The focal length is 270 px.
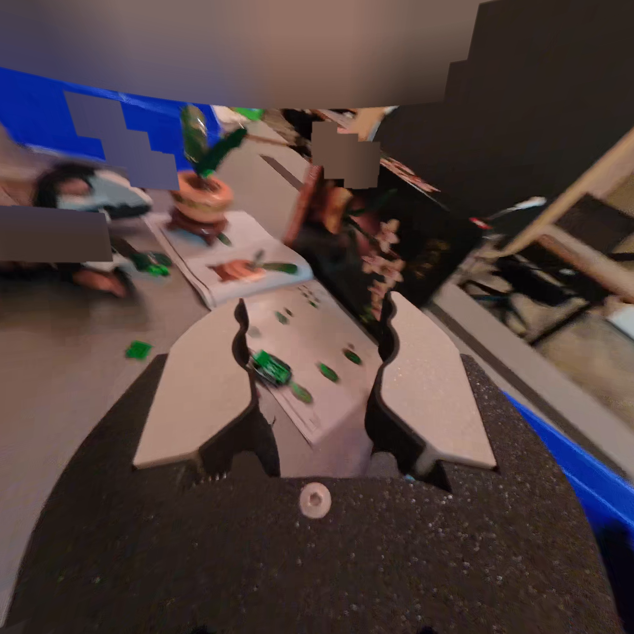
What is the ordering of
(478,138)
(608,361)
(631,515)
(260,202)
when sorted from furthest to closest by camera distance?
1. (608,361)
2. (260,202)
3. (478,138)
4. (631,515)

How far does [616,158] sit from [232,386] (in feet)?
1.45

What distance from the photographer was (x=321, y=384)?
0.30 m

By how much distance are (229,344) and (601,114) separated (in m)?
0.45

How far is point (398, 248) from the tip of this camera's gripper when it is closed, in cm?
22.4

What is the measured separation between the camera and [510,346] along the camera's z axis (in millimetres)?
538

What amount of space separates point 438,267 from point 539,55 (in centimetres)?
27.9

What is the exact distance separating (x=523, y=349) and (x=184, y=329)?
24.81 inches

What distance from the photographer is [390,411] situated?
0.229 ft

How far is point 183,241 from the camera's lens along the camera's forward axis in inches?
14.89

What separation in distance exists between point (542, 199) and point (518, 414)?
370 millimetres

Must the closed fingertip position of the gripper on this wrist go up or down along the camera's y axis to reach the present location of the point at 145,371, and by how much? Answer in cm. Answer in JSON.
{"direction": "down", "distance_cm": 2.7}

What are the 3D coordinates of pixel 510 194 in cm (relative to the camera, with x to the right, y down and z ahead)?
(24.5, -15.4, 33.6)

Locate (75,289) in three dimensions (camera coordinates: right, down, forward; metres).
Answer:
(-0.244, -0.028, 0.269)

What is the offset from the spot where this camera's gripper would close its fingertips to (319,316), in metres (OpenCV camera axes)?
(0.005, 0.010, 0.237)

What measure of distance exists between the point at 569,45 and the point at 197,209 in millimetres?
470

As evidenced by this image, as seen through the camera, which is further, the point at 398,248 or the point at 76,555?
the point at 398,248

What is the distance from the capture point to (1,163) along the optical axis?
0.35 metres

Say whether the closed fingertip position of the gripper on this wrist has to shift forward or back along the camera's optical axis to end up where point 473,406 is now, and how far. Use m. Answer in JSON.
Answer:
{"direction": "back", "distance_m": 0.072}

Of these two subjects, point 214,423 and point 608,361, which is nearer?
point 214,423

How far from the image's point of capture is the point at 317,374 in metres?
0.31

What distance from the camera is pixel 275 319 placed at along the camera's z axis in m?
0.34

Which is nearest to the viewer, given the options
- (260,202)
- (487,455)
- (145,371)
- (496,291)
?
(487,455)

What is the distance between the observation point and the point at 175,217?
1.215 ft

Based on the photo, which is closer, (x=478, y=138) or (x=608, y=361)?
(x=478, y=138)

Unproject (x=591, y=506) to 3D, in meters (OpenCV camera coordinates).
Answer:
(0.233, 0.161, 0.226)

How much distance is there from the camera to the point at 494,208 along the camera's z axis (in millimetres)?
347
